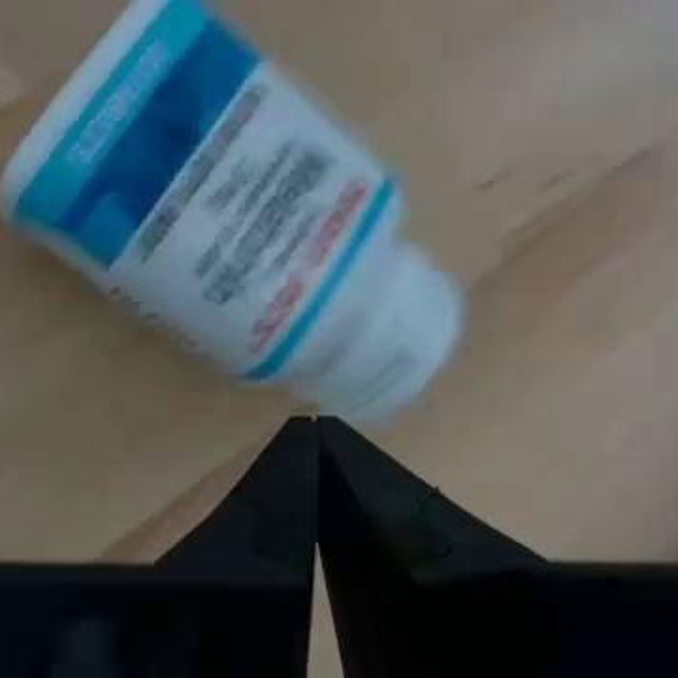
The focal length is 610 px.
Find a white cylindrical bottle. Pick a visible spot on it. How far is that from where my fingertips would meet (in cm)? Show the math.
Where the fingertips would meet: at (320, 451), depth ~ 11.0 cm
White cylindrical bottle: at (230, 238), depth ~ 10.5 cm
Ahead = object depth - fingertip depth = 10.5 - 11.0 = -0.5 cm
Right of the fingertips ~ -1.6 cm
Down from the fingertips ~ -3.7 cm
Total distance = sqrt(ahead**2 + right**2 + down**2) = sqrt((-0.5)**2 + (-1.6)**2 + (-3.7)**2) = 4.1 cm
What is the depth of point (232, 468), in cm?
15.1
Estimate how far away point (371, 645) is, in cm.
7.2
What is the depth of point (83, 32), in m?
0.130
